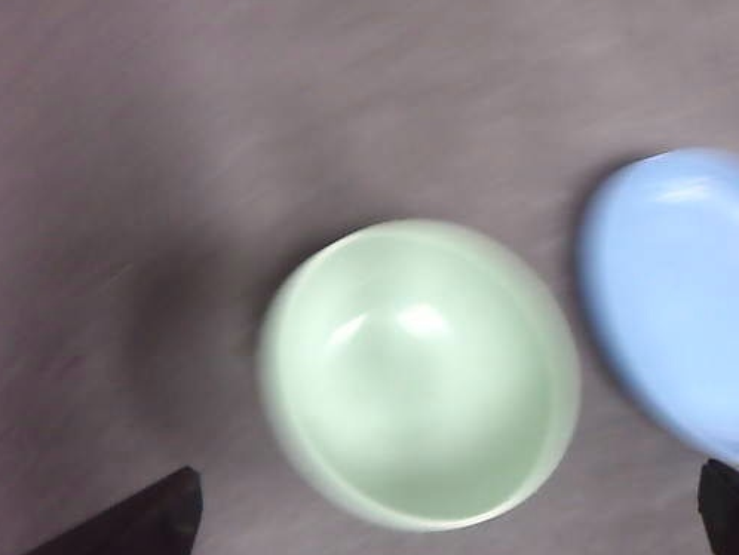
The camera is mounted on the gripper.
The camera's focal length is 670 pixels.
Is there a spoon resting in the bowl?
No, there is no spoon in the bowl.
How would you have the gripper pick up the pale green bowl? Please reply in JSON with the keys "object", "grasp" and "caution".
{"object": "pale green bowl", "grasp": "pinch the rim with one finger inside and one outside", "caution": "grip gently, since the glossy surface may be slippery"}
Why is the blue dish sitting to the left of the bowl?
It's to the right of the bowl.
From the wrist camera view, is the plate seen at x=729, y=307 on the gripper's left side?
no
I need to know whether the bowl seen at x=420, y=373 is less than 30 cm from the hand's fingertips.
yes
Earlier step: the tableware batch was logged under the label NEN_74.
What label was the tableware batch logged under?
NEN_74
